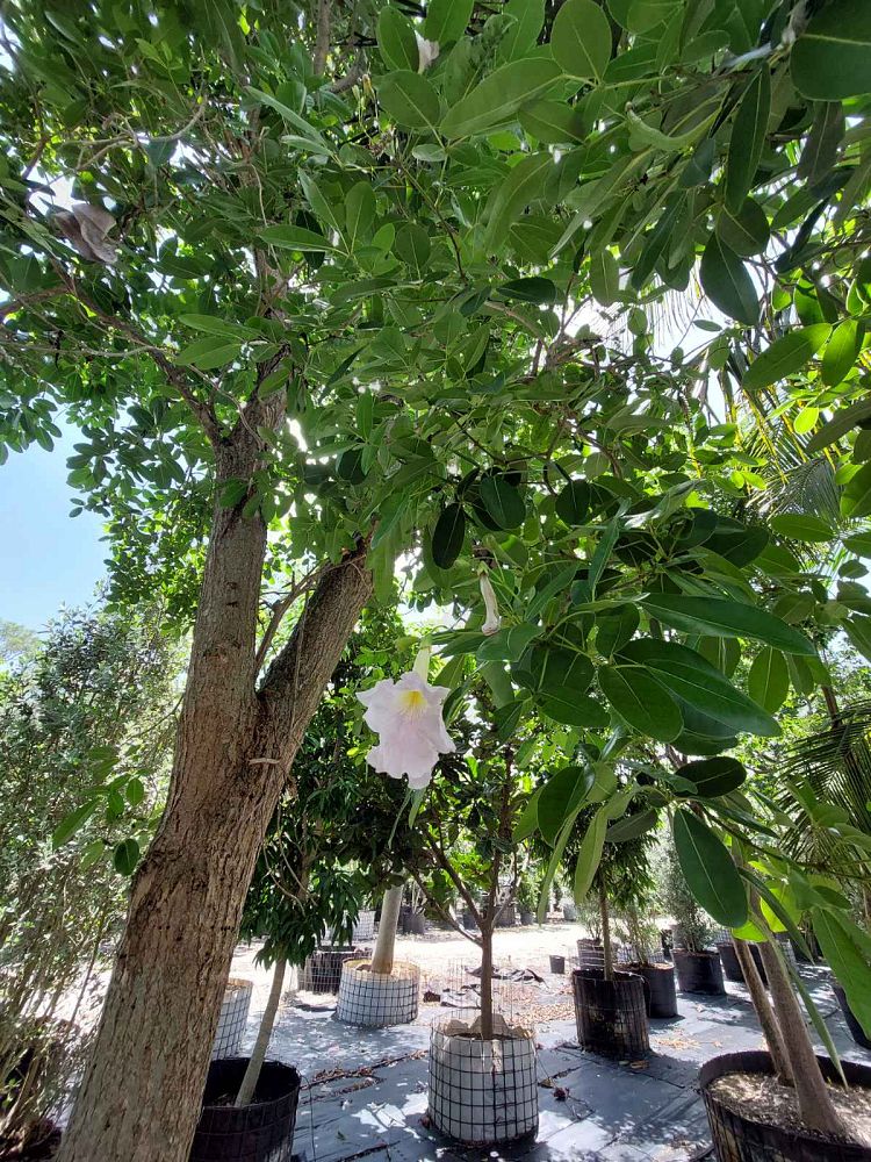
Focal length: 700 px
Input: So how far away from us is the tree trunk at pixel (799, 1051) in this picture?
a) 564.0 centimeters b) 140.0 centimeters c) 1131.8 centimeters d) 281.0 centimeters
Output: d
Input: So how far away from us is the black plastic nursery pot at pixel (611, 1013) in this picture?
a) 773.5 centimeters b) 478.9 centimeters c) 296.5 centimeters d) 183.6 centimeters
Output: b
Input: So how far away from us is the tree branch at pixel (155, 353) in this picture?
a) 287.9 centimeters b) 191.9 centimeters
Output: b
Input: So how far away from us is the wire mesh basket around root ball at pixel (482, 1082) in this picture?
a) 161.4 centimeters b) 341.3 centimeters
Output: b
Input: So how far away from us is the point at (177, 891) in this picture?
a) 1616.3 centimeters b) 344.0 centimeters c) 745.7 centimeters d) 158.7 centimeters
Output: d
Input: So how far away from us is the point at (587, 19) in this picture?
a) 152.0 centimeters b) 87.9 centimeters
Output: b
